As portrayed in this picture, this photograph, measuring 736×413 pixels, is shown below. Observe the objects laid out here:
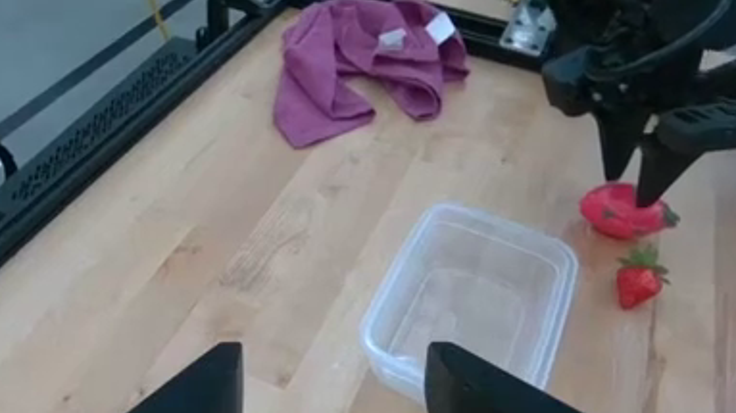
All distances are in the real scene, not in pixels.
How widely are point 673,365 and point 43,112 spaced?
6.591 ft

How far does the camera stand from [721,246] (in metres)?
0.597

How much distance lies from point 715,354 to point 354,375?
0.924ft

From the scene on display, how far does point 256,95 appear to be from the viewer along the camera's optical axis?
68.0 centimetres

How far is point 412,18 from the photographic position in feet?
2.475

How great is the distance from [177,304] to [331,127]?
0.268 metres

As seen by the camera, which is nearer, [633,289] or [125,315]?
[125,315]

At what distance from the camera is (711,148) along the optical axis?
45.6cm

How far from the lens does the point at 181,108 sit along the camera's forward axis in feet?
2.116

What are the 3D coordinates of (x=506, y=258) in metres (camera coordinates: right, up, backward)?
(0.108, -0.043, -0.517)

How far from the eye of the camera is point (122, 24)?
2.422 metres

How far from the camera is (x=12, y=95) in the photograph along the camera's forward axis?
2005 mm

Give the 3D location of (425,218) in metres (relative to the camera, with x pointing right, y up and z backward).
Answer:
(0.042, -0.010, -0.496)

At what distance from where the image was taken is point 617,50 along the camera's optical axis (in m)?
0.498

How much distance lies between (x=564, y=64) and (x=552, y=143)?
18.3 cm

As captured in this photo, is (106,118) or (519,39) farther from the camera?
(106,118)

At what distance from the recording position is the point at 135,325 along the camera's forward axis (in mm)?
440

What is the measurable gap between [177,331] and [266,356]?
0.070m

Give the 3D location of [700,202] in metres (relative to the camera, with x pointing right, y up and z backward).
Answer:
(0.312, 0.001, -0.640)

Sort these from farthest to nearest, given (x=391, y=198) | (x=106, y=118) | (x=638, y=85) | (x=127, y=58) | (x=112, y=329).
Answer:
(x=127, y=58), (x=106, y=118), (x=391, y=198), (x=638, y=85), (x=112, y=329)

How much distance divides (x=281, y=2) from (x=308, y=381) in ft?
1.791

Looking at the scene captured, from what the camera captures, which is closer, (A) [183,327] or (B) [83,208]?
(A) [183,327]

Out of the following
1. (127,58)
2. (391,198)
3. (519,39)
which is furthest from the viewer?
(127,58)
